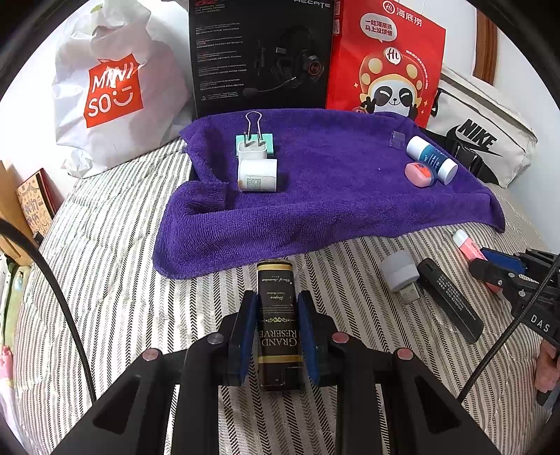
[request] camera to the white roll at (x=258, y=175) distance pls
[A] 4cm
[B] 16cm
[C] 8cm
[D] 32cm
[reply] B
[request] What depth would a depth sensor at the camera report for the black-and-gold lighter at (x=277, y=315)?
[A] 16cm
[B] 25cm
[C] 11cm
[reply] C
[request] what is distance between the black-and-gold lighter at (x=277, y=315) and the white-and-blue bottle at (x=432, y=159)
[A] 54cm
[B] 27cm
[reply] B
[request] Between the long black stick at (x=450, y=299) and the small pink jar at (x=420, y=174), how much farther out is the latter?
[A] 15cm
[B] 8cm
[C] 5cm
[D] 3cm
[reply] B
[request] I'd like the distance from the camera to the striped cover at (x=105, y=280).
[A] 2cm
[B] 13cm
[C] 3cm
[D] 6cm
[reply] B
[request] Find the distance between the white-and-blue bottle at (x=432, y=159) and the camera.
[A] 12cm
[B] 21cm
[reply] B
[request] Distance of the grey USB adapter at (x=399, y=273) from camera < 17cm?
[A] Yes
[B] No
[reply] A
[request] What's the distance from my viewpoint to point (x=187, y=388)?
[A] 4cm
[B] 7cm
[C] 5cm
[D] 2cm
[reply] C
